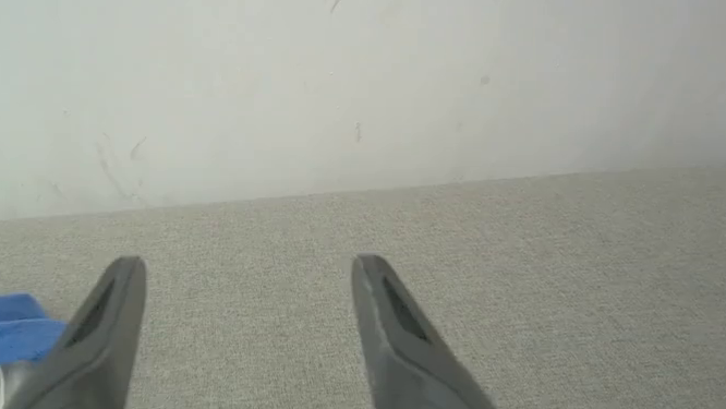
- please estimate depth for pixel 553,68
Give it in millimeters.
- 563 mm.
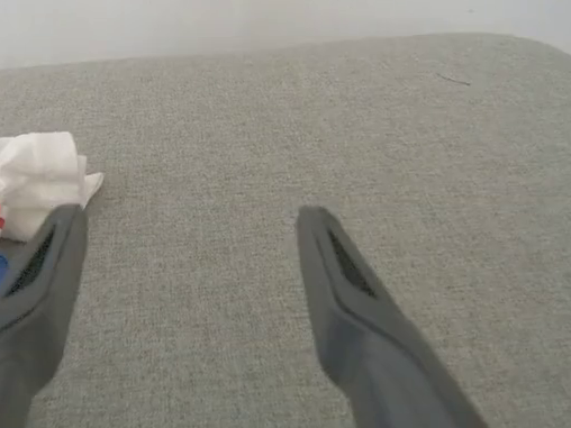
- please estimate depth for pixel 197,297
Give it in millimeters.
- 215 mm.
